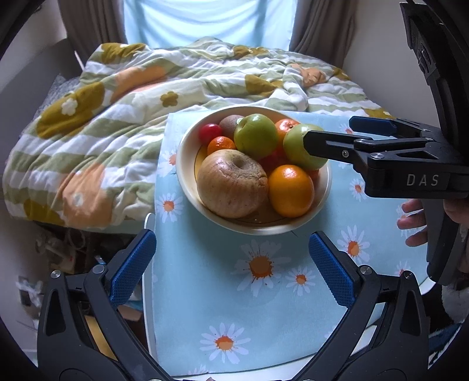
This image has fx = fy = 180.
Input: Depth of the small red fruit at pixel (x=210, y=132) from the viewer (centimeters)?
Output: 23.5
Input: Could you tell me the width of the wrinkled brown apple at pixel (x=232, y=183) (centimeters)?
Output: 6.8
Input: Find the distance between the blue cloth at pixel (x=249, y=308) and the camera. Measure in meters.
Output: 0.157
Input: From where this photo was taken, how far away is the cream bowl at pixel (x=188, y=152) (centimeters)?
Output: 22.9
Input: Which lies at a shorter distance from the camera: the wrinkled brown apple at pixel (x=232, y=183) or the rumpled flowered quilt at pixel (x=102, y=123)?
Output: wrinkled brown apple
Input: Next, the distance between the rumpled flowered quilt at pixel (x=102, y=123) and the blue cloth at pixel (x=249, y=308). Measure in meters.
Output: 0.673
